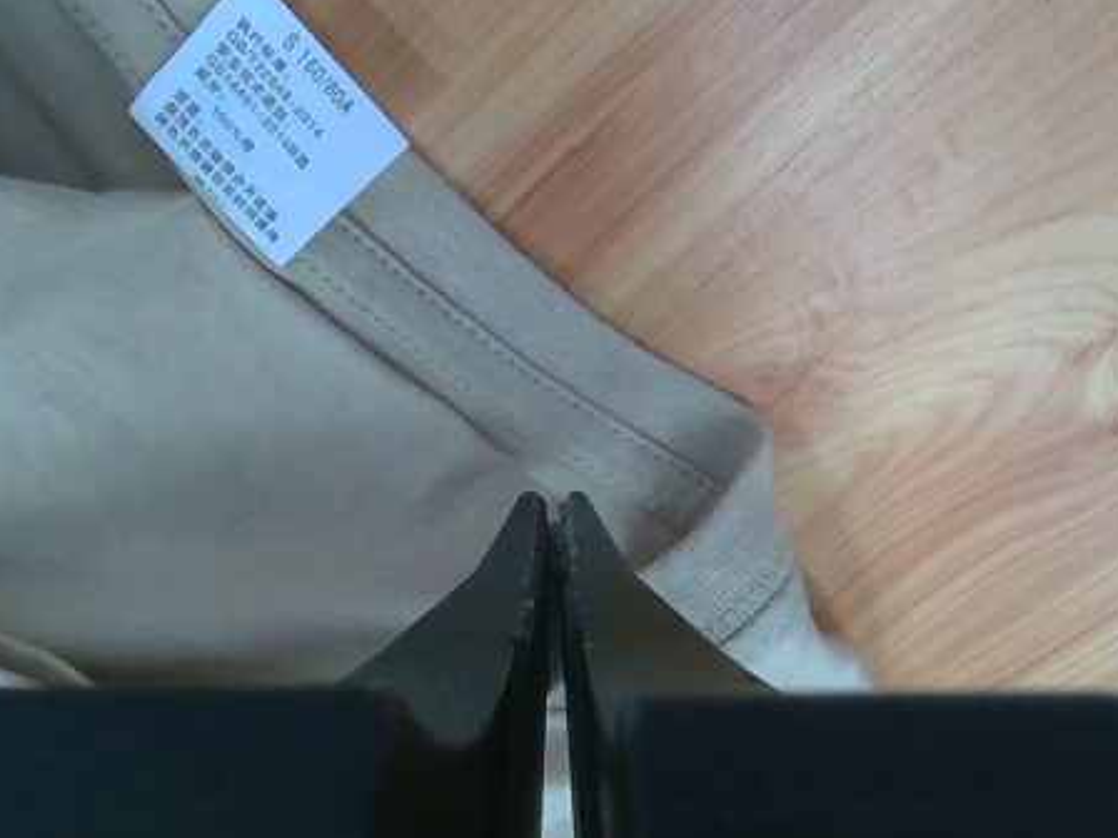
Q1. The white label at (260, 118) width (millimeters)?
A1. 32

